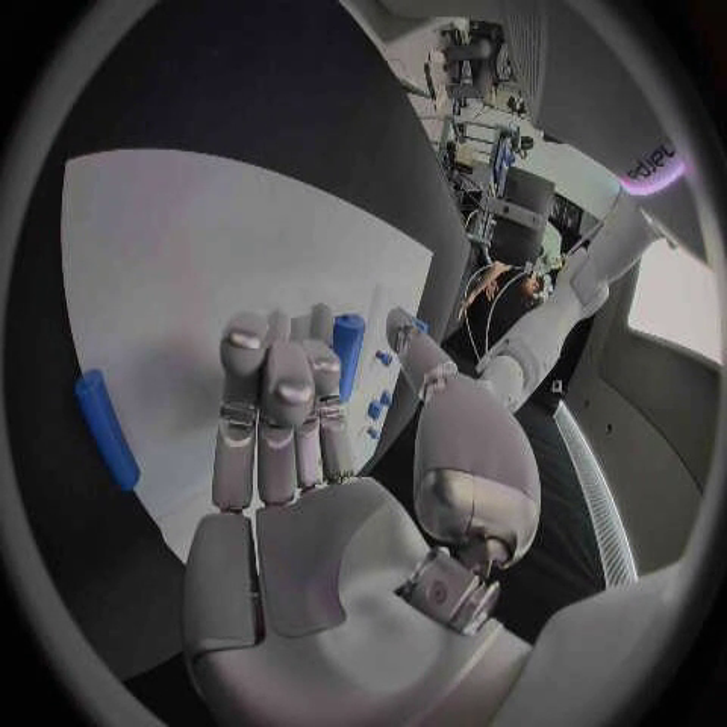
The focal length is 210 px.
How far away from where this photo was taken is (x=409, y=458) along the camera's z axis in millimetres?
1095

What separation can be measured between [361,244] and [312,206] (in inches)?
2.37

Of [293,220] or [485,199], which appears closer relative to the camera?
[293,220]

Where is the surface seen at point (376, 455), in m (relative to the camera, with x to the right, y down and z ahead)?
(0.049, 0.204, 0.531)

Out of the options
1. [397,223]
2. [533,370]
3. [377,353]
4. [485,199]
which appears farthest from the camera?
[485,199]

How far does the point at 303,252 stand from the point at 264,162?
0.053 meters

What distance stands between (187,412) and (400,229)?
23.9cm

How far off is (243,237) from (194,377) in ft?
0.224

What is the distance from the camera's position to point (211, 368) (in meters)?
0.100

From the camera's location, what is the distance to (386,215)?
181 millimetres

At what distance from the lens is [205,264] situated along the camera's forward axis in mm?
79

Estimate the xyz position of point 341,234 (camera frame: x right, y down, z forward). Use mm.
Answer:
(-13, -79, 144)

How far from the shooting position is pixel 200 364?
93 mm

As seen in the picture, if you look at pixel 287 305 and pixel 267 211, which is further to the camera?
pixel 287 305

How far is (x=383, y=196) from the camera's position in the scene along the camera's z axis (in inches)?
6.54

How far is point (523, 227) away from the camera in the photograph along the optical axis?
85.9cm

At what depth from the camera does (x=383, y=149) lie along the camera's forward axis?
140 mm

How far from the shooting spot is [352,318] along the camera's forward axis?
16.0 centimetres

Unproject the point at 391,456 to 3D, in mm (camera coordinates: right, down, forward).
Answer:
(185, 426, 1082)

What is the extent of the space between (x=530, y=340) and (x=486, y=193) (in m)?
1.026

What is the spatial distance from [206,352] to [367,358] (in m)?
0.179

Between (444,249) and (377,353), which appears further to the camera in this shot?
(444,249)

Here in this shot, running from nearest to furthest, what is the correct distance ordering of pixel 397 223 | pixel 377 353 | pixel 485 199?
pixel 397 223, pixel 377 353, pixel 485 199
